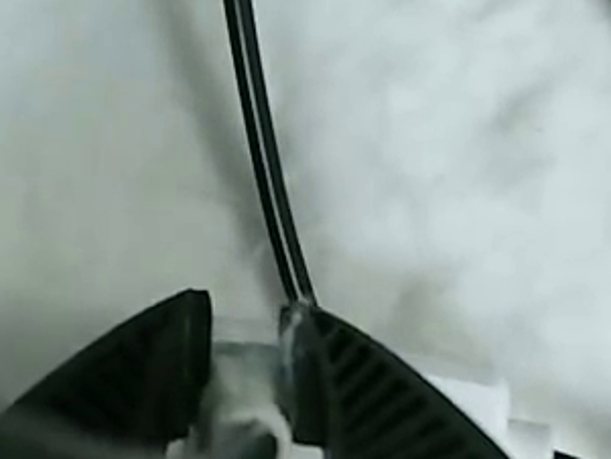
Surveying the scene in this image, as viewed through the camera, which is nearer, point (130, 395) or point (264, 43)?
point (130, 395)

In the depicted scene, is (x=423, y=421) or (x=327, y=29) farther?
(x=327, y=29)

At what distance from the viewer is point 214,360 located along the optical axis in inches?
5.21

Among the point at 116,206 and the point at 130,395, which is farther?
the point at 116,206

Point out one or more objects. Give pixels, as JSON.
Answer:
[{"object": "white two-prong plug", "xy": [244, 411]}]

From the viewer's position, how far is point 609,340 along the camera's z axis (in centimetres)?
16.2

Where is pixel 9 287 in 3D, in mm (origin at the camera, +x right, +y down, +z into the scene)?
(-53, 10, 165)

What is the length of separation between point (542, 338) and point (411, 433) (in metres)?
0.063

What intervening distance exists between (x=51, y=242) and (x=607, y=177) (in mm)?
102

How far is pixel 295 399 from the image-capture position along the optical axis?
12.6 cm

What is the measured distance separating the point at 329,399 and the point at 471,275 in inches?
2.23

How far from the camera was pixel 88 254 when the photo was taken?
16.5 cm

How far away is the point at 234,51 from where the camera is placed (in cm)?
16.9

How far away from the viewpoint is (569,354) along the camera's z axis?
0.162 m

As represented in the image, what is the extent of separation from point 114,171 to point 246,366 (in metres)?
0.055

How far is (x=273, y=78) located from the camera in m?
0.170

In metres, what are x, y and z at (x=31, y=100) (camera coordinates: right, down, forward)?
(-0.051, -0.024, 0.170)

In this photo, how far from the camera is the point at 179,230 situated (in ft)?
0.544
